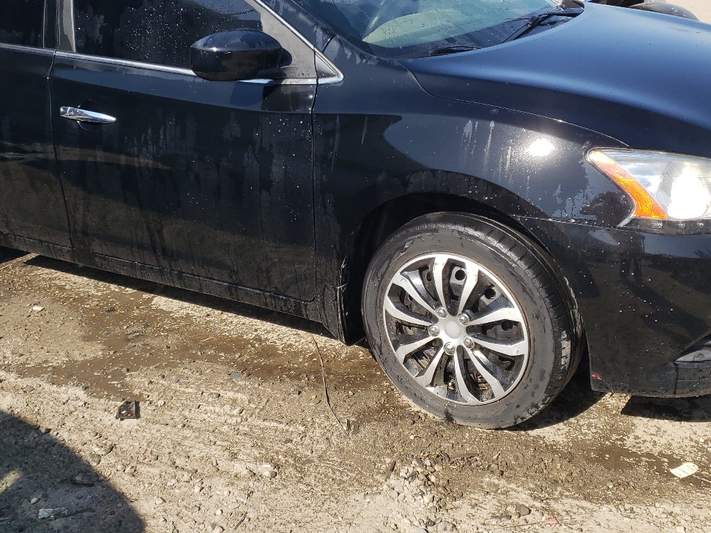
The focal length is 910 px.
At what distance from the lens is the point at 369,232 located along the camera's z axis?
315 cm

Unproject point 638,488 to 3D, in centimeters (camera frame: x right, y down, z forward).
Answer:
(85, 66, 282)

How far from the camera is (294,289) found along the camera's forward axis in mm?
3329

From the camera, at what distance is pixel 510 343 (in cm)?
293

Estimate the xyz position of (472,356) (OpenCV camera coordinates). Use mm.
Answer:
(381, 292, 3008)

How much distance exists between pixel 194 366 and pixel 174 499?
884 millimetres

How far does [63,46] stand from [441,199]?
68.9 inches

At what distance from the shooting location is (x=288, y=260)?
10.8 feet

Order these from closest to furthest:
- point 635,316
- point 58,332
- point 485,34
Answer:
point 635,316, point 485,34, point 58,332

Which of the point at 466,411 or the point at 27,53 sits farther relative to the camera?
the point at 27,53

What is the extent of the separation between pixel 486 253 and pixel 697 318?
2.07ft

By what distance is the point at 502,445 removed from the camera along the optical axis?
3.07 metres

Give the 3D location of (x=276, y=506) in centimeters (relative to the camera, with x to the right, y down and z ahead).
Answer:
(-24, 73, 282)

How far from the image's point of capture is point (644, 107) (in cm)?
275

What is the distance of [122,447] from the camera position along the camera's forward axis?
3154 millimetres

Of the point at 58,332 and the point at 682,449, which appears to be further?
the point at 58,332

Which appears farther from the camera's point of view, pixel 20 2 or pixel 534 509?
pixel 20 2

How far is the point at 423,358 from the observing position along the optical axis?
314 centimetres

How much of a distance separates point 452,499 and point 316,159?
3.84 feet

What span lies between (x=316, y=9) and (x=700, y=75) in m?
1.32

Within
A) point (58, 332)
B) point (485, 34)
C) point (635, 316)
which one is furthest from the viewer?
point (58, 332)

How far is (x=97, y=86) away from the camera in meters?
3.50

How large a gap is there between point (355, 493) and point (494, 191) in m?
1.02
